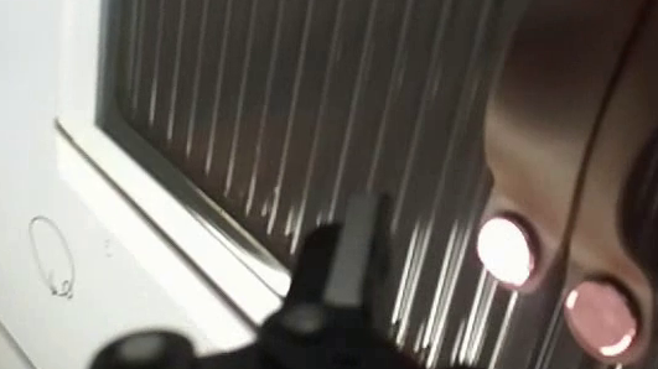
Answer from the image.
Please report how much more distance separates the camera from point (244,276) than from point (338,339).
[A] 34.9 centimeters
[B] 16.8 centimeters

[B]

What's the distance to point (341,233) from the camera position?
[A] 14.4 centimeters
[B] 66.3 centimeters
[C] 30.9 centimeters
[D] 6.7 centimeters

[A]

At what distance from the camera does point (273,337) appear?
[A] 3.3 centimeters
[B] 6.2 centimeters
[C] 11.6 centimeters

[C]

